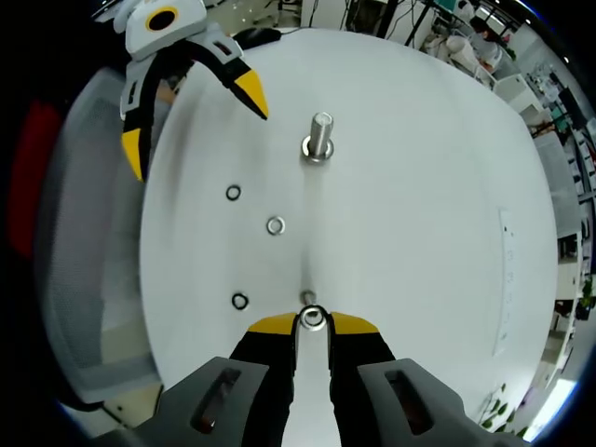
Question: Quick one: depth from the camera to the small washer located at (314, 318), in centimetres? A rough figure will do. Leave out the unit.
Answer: 13

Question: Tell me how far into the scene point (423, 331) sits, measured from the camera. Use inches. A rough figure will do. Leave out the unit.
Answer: 8

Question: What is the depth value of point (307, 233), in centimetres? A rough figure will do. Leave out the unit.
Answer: 21

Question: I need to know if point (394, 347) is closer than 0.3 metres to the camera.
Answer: yes

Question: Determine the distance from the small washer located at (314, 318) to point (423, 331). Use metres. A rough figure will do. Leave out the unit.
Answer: 0.17

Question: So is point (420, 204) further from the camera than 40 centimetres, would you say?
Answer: no

